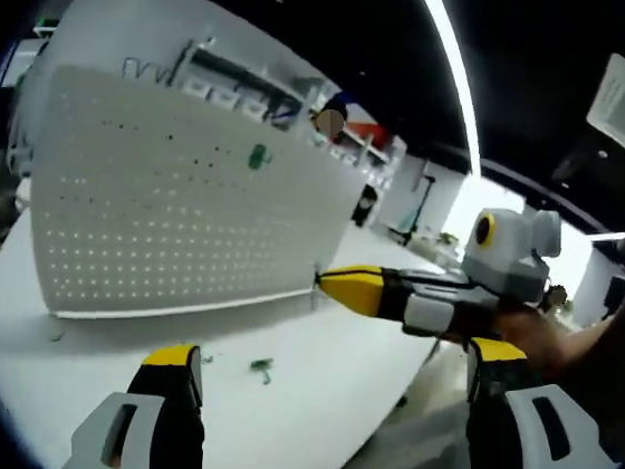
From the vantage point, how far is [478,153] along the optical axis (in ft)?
11.286

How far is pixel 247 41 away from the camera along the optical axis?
2095mm

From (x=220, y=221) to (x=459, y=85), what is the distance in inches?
108.42

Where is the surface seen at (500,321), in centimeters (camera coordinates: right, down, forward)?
(13.3, 6.2, 12.1)

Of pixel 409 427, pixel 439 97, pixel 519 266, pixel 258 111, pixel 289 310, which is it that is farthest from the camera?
pixel 439 97

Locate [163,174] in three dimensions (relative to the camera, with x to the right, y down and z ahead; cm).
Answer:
(-21.6, -8.5, 28.6)

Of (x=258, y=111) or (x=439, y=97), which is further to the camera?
(x=439, y=97)

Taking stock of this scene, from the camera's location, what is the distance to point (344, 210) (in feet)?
2.056

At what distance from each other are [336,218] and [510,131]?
3.969 metres

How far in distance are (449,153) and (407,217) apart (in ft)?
11.920

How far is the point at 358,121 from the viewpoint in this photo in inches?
161.58

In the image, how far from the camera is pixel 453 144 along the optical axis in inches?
166.00

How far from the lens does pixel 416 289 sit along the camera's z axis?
14.3 centimetres

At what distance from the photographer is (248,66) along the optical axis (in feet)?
6.093

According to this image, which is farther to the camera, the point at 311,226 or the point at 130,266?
the point at 311,226

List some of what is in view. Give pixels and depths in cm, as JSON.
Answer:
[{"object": "round white table", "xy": [306, 396], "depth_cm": 32.9}]

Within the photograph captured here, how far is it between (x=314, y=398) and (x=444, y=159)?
5.981 m

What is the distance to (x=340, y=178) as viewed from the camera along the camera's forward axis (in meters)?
0.557
